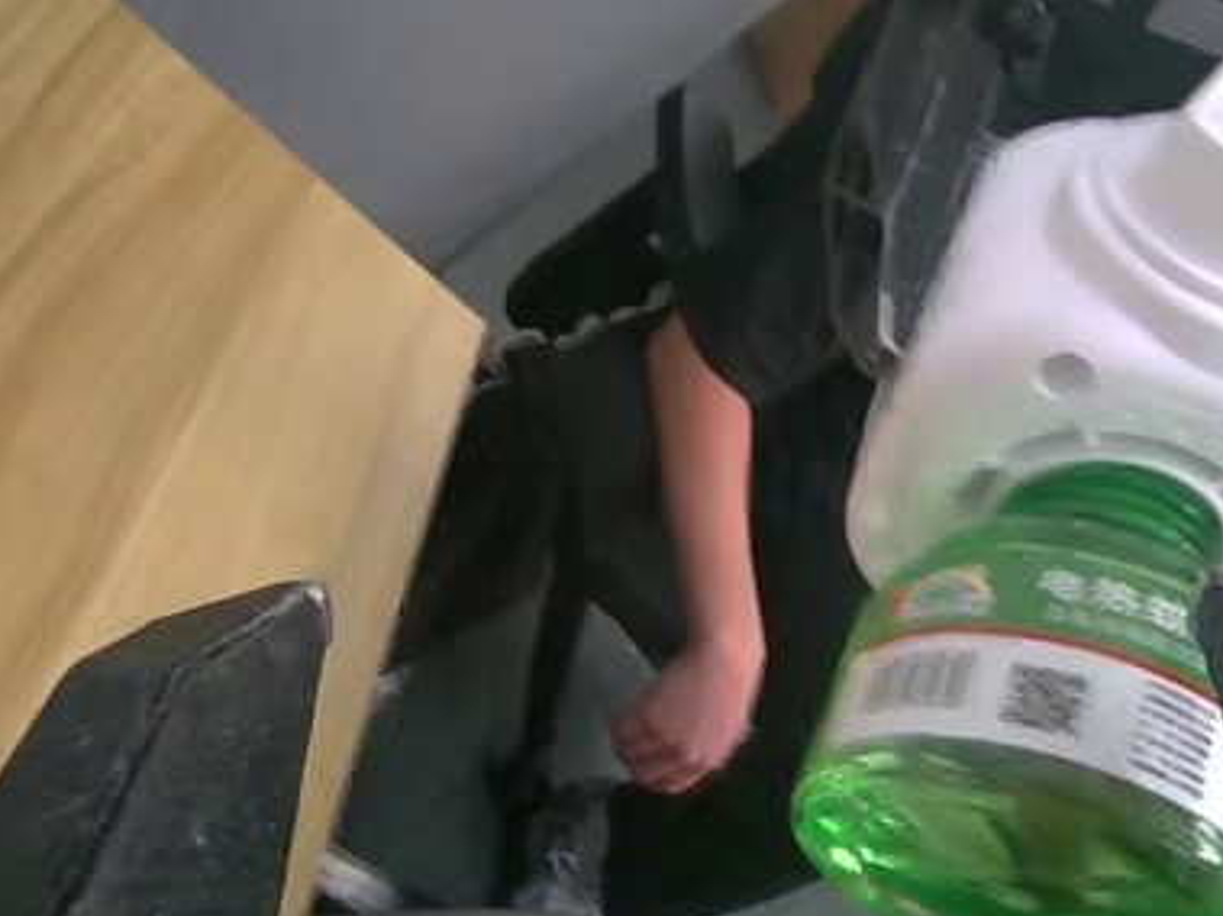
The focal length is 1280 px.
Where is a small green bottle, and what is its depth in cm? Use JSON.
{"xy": [1024, 795], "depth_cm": 10.4}
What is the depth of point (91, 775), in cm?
6.8
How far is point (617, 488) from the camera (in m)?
0.924
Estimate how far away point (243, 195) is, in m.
0.505
